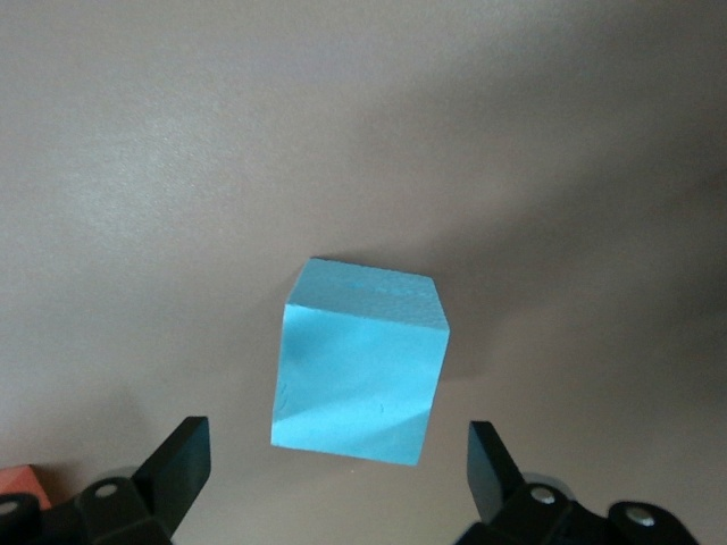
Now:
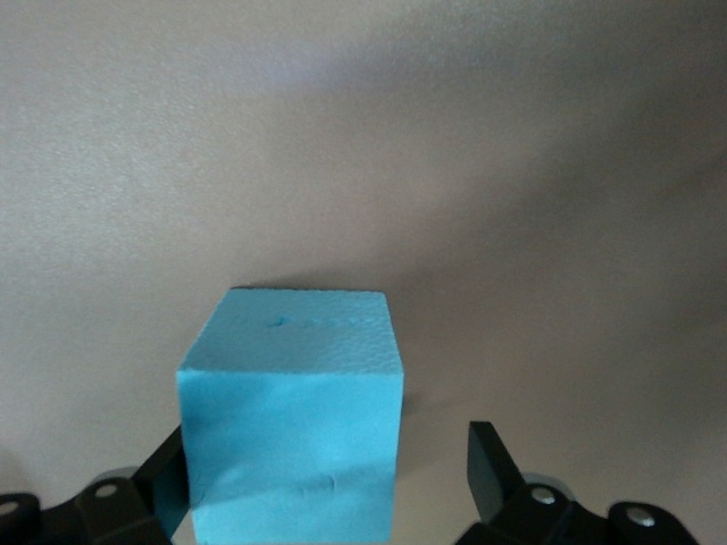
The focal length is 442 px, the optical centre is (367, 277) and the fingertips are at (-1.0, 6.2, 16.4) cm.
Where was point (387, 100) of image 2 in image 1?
[444, 120]
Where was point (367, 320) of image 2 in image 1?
[420, 294]
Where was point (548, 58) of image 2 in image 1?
[575, 89]
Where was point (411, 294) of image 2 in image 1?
[454, 280]
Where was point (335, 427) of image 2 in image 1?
[393, 365]
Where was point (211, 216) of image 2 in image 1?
[300, 205]
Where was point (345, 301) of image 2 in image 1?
[402, 279]
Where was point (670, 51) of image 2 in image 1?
[677, 86]
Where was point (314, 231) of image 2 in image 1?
[380, 221]
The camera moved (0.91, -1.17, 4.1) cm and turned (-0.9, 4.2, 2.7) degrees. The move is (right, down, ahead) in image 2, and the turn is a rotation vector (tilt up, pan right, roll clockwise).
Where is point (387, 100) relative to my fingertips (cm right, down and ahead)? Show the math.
Match in image 1: (444, 120)
Lens distortion: small
With the camera's turn undone = (444, 120) rotated by (0.9, -4.2, -2.7) degrees = (404, 111)
Disparity in x = 404 - 387 = 17 px
Pixels from centre = 404 - 367 = 37 px
Depth = (focal length * move right - pixels from centre * move ahead) / disparity = (442 * 0.91 - 37 * 4.1) / 17 = (402.22 - 151.7) / 17 = 250.52 / 17 = 14.7 cm
Right of the camera = (x - centre x) * depth / focal length = (387 - 367) * 14.7 / 442 = 0.7 cm
Down from the camera = (y - centre y) * depth / focal length = (100 - 277) * 14.7 / 442 = -5.9 cm
From the fingertips = (right, down, depth) - fingertips = (0.7, -5.9, 14.7) - (-1.0, 6.2, 16.4) = (1.7, -12.1, -1.7) cm
Between the fingers? no
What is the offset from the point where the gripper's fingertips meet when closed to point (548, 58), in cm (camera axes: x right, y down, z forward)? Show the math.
Match in image 1: (575, 89)
Lens distortion: small
With the camera's turn undone = (575, 89) rotated by (0.9, -4.2, -2.7) degrees = (529, 78)
Disparity in y = 78 - 58 = 20 px
Pixels from centre = 78 - 277 = -199 px
Depth = (focal length * move down - pixels from centre * move ahead) / disparity = (442 * (-1.17) - (-199) * 4.1) / 20 = (-517.14 - (-815.9)) / 20 = 298.76 / 20 = 14.9 cm
Right of the camera: about 6.2 cm
Down from the camera: about -7.5 cm
From the fingertips = (right, down, depth) - fingertips = (6.2, -7.5, 14.9) - (-1.0, 6.2, 16.4) = (7.2, -13.7, -1.5) cm
Between the fingers? no
